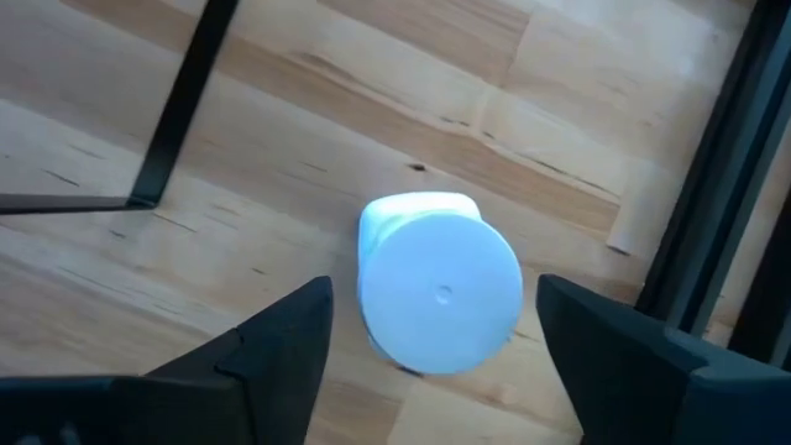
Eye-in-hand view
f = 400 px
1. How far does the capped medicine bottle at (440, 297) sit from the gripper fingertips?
~19 millimeters
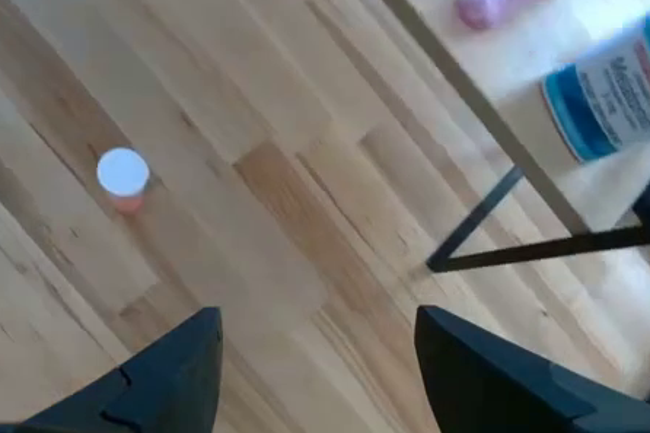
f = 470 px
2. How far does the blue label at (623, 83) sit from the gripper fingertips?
~178 millimeters
